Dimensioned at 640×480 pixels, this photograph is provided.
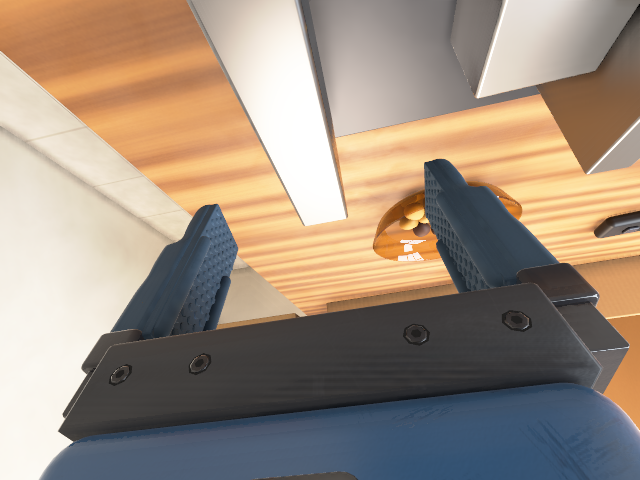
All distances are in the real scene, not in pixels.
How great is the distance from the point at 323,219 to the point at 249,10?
126 millimetres

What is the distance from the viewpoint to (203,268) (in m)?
0.126

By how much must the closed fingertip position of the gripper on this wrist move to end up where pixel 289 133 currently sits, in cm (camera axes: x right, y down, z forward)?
(-1.4, -2.9, -2.1)

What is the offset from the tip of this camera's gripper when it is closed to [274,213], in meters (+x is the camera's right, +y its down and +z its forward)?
(-0.059, -0.019, 0.251)

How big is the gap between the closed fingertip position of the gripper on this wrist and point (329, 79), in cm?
10.6

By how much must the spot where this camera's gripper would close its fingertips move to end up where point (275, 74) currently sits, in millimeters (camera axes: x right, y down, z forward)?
(-16, -40, -46)

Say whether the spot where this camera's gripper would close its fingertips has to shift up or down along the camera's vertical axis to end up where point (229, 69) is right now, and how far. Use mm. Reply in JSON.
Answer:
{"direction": "up", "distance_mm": 40}

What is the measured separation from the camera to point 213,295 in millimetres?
130

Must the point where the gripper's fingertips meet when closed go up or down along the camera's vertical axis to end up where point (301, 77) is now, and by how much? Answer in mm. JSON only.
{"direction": "up", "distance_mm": 40}

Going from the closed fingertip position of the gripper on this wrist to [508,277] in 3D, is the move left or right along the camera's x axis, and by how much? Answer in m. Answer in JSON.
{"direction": "right", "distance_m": 0.045}

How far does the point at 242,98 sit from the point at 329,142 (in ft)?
0.136

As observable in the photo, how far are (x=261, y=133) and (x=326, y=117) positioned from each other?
27 mm

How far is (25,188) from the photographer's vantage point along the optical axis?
1136 mm

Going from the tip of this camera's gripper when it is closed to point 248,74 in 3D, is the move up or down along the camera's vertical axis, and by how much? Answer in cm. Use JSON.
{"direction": "up", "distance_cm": 4.0}

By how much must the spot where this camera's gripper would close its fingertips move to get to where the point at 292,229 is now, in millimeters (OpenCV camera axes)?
(-40, 0, 295)

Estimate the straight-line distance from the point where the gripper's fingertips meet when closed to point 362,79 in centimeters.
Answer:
11.1

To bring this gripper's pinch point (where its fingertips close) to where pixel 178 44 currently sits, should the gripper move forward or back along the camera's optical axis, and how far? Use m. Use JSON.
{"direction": "forward", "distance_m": 0.050}

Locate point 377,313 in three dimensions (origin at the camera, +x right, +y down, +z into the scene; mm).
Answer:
(12, 15, 66)

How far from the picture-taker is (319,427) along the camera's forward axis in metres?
0.050

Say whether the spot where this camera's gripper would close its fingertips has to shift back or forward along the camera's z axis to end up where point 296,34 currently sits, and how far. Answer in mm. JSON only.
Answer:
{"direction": "back", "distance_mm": 57}
